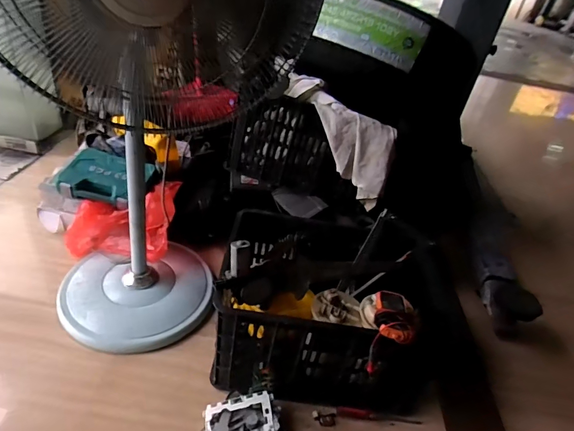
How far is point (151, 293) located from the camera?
1.05m

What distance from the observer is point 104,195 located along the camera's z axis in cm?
117.6

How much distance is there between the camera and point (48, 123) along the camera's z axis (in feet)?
5.29

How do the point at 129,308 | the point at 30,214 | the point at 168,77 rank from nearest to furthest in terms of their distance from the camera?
the point at 129,308
the point at 30,214
the point at 168,77

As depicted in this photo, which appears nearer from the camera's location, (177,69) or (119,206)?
(119,206)

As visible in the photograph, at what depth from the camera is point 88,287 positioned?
1.04 m

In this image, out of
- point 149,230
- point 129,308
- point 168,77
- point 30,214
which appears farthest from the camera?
point 168,77

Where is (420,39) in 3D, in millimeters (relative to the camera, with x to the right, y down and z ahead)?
(380, -500, 1111)

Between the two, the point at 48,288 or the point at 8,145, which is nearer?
the point at 48,288

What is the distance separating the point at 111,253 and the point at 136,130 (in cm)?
48.2

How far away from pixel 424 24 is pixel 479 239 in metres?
0.73

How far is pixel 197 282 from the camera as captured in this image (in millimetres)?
1130

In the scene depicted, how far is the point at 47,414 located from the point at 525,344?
128.4 cm

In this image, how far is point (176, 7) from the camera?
19.53 inches

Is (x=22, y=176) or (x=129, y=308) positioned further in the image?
(x=22, y=176)

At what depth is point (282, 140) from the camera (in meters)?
1.13

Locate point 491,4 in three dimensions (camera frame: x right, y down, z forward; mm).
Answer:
(785, -809, 1505)

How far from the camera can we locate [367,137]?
103.2 cm

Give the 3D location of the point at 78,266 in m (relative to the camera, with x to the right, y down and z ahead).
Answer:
(-0.598, 0.148, 1.126)

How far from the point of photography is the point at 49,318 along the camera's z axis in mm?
1023

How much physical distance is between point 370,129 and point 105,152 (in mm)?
869

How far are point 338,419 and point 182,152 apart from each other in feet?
3.39

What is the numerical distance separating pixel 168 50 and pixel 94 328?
1.02m
